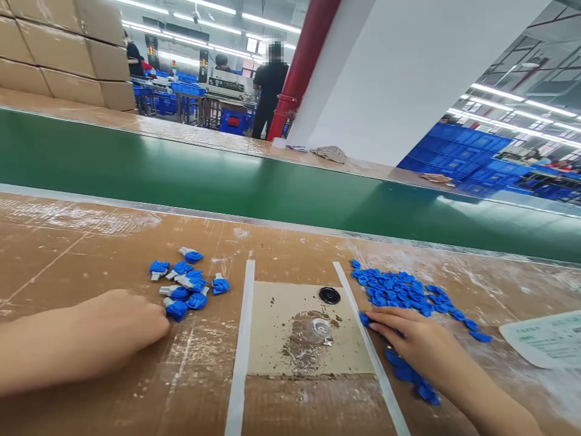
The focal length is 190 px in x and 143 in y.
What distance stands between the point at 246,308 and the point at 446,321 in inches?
14.12

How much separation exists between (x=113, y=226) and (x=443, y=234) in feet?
6.838

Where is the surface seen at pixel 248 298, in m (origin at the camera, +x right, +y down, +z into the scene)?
(-0.065, 0.162, 0.282)

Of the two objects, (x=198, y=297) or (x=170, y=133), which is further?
(x=170, y=133)

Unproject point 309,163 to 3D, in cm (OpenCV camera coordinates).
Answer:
(9.3, -39.5, 109.5)

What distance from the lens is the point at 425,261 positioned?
0.525 metres

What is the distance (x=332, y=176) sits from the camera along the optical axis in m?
1.500

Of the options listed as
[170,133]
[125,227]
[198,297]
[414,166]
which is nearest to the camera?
[198,297]

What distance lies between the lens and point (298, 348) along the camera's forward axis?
0.801 feet

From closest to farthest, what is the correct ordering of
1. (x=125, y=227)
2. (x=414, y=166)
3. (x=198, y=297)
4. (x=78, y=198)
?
(x=198, y=297), (x=125, y=227), (x=78, y=198), (x=414, y=166)

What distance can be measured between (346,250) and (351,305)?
0.520 ft

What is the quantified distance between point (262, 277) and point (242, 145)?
948 mm

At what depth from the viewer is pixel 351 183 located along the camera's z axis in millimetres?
1441

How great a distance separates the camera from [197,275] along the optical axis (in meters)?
0.271

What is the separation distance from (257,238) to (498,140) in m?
2.161

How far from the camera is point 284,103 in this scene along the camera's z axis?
1609mm

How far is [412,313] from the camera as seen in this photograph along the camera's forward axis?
0.930 feet

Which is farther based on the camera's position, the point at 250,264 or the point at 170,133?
the point at 170,133

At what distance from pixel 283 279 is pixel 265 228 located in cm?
15.7

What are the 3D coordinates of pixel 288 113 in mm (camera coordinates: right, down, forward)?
(-32, -1200, 1734)

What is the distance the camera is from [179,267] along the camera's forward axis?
0.873 ft

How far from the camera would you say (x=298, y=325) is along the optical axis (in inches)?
10.71
